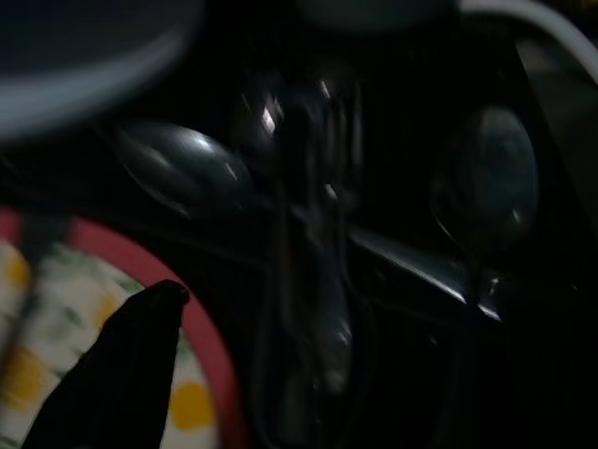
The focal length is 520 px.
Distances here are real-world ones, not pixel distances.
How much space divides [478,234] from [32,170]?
0.190 metres

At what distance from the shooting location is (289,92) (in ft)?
0.772

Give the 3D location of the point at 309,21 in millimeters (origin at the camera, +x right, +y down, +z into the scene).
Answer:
(6, -120, 308)

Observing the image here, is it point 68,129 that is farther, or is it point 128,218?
point 68,129

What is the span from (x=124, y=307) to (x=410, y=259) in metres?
0.115

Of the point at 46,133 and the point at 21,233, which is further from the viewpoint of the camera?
the point at 46,133

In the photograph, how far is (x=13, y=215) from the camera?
19.3 cm

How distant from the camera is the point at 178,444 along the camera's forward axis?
0.137 m

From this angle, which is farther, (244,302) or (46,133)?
(46,133)

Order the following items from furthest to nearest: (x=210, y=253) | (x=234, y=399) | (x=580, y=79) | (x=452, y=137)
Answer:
(x=580, y=79)
(x=452, y=137)
(x=210, y=253)
(x=234, y=399)

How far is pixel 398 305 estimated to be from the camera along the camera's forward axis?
173mm

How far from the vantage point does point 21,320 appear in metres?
0.173

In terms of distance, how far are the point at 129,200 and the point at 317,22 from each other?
16.8 centimetres

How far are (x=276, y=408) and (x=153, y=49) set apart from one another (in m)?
0.198

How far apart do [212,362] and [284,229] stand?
0.058 metres

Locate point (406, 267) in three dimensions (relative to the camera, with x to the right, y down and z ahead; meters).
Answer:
(0.037, 0.015, 0.181)

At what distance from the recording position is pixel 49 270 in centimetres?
18.1

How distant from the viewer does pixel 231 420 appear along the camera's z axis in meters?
0.142

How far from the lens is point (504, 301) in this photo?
176 mm

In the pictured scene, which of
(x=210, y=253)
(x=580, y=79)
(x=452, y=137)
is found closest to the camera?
(x=210, y=253)

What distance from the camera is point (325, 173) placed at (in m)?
0.206

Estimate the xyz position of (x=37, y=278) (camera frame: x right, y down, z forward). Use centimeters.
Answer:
(-9.2, 1.9, 18.0)
